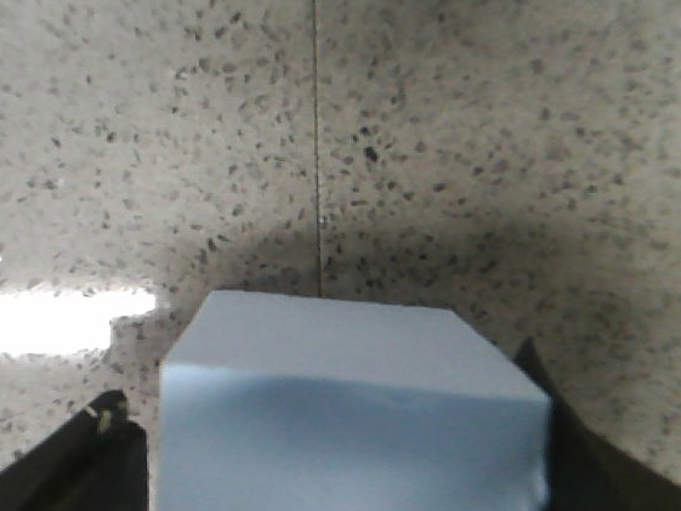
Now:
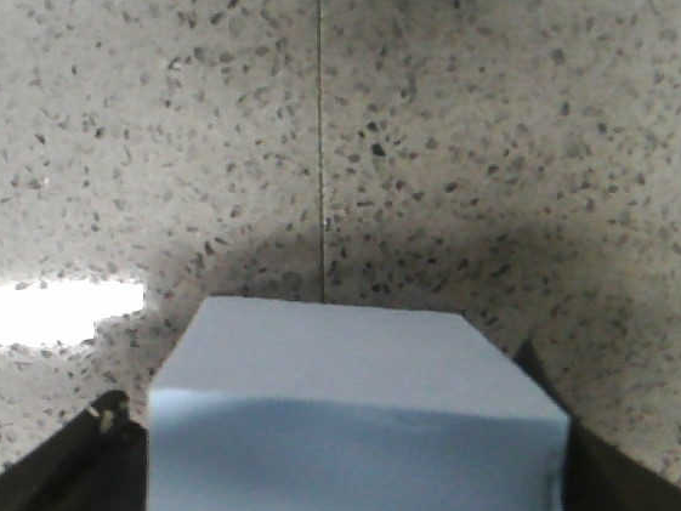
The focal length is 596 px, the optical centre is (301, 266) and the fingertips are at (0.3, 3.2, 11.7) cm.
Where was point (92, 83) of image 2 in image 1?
[105, 91]
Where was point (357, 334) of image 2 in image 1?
[351, 321]
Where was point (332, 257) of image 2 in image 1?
[328, 254]
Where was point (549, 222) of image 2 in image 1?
[532, 220]
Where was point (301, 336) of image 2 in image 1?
[298, 323]
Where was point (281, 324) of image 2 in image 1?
[279, 313]
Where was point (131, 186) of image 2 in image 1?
[140, 186]
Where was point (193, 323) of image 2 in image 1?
[198, 313]
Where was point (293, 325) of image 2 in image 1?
[291, 314]
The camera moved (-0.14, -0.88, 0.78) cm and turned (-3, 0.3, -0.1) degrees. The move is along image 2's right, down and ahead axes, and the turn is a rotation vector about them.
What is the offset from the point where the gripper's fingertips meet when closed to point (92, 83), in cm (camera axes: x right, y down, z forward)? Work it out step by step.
In image 1: (105, 91)
Lens distortion: small
Corrected for the turn = (105, 91) rotated by (3, -0.3, 0.1) degrees = (98, 56)
Disparity in y = 56 − 83 = -27 px
Pixels from centre = 56 − 266 = -210 px
Depth = (focal length × move down − pixels from centre × move ahead) ÷ disparity = (596 × (-0.88) − (-210) × 0.78) ÷ (-27) = (-524.48 − (-163.8)) ÷ (-27) = -360.68 ÷ (-27) = 13.4 cm
Right of the camera = (x − centre x) × depth ÷ focal length = (92 − 301) × 13.4 ÷ 596 = -4.7 cm
Down from the camera = (y − centre y) × depth ÷ focal length = (83 − 266) × 13.4 ÷ 596 = -4.1 cm
From the fingertips = (right, down, depth) − fingertips = (-4.7, -4.1, 13.4) − (0.3, 3.2, 11.7) = (-5.0, -7.3, 1.7) cm
Would closing now pinch that exact spot? no
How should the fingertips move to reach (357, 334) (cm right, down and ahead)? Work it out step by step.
In image 1: (351, 321)
Lens distortion: small
Corrected for the turn = (351, 321) rotated by (3, -0.3, 0.1) degrees = (348, 290)
Disparity in y = 290 − 334 = -44 px
Pixels from centre = 290 − 266 = 24 px
Depth = (focal length × move down − pixels from centre × move ahead) ÷ disparity = (596 × (-0.88) − 24 × 0.78) ÷ (-44) = (-524.48 − 18.72) ÷ (-44) = -543.2 ÷ (-44) = 12.3 cm
Right of the camera = (x − centre x) × depth ÷ focal length = (357 − 301) × 12.3 ÷ 596 = 1.2 cm
Down from the camera = (y − centre y) × depth ÷ focal length = (334 − 266) × 12.3 ÷ 596 = 1.4 cm
From the fingertips = (right, down, depth) − fingertips = (1.2, 1.4, 12.3) − (0.3, 3.2, 11.7) = (0.9, -1.8, 0.6) cm
Would closing now pinch that exact spot? maybe
